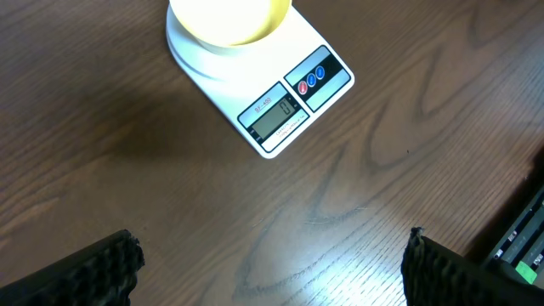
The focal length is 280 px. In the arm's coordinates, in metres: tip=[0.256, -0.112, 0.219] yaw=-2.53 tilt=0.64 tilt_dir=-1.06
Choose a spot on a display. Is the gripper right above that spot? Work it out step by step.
Display: pixel (282, 110)
Spot straight below the gripper: (257, 217)
Gap right in the image ~ 0.025 m
Gap up in the image ~ 0.121 m
Image right, in the arm's axes = (cos(yaw), sin(yaw)) = (cos(-2.53), sin(-2.53)) = (-0.819, -0.574)
Image up, in the arm's axes = (-sin(yaw), cos(yaw)) = (0.574, -0.819)
Move = gap right * image right + gap up * image up = 0.025 * (-0.819, -0.574) + 0.121 * (0.574, -0.819) = (0.049, -0.113) m
Target = tip + move = (0.256, -0.112) + (0.049, -0.113) = (0.305, -0.225) m
Distance to move = sqrt(0.049**2 + (-0.113)**2) = 0.123 m
Lined up (within 0.02 m)? 0.123 >= 0.02, so no
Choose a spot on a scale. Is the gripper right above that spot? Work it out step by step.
Scale: pixel (273, 85)
Spot straight below the gripper: (257, 217)
Gap right in the image ~ 0.013 m
Gap up in the image ~ 0.151 m
Image right, in the arm's axes = (cos(yaw), sin(yaw)) = (cos(-2.53), sin(-2.53)) = (-0.819, -0.574)
Image up, in the arm's axes = (-sin(yaw), cos(yaw)) = (0.574, -0.819)
Move = gap right * image right + gap up * image up = 0.013 * (-0.819, -0.574) + 0.151 * (0.574, -0.819) = (0.076, -0.131) m
Target = tip + move = (0.256, -0.112) + (0.076, -0.131) = (0.332, -0.243) m
Distance to move = sqrt(0.076**2 + (-0.131)**2) = 0.151 m
Lined up (within 0.02 m)? 0.151 >= 0.02, so no
